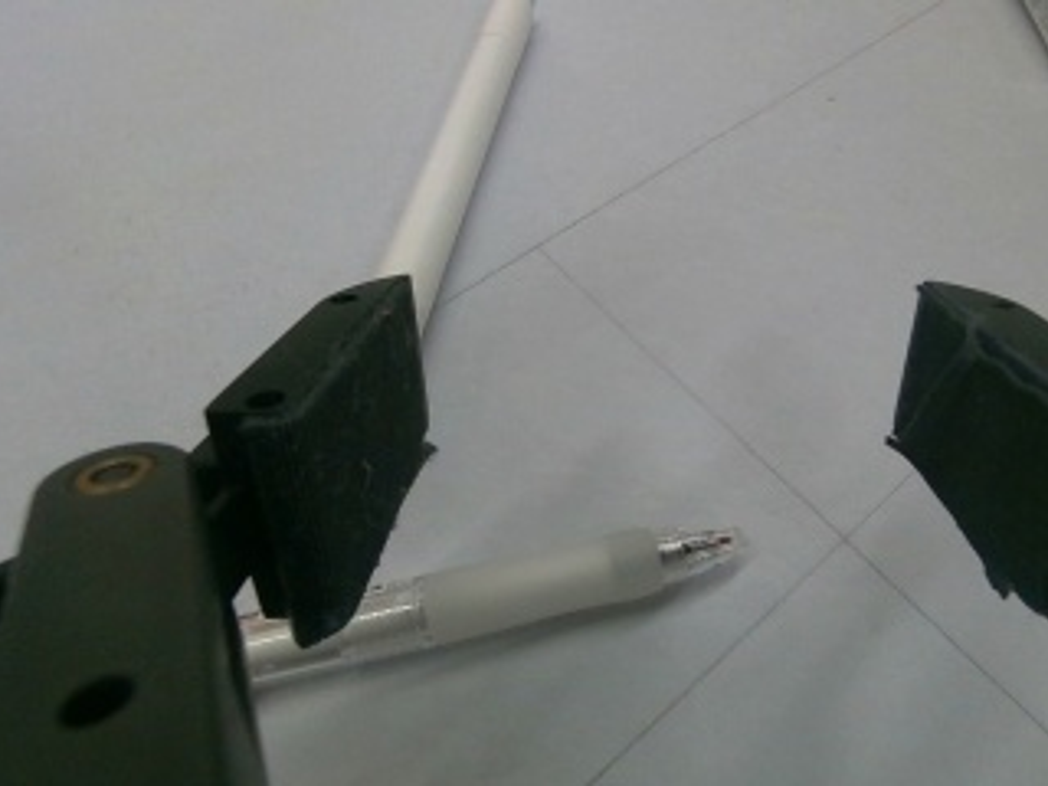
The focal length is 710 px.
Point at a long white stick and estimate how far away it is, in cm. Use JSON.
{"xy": [430, 224], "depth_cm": 15.8}
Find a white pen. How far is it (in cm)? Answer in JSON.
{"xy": [433, 610], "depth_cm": 11.4}
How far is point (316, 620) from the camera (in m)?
0.079
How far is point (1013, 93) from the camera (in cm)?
19.5
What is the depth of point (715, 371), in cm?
14.8
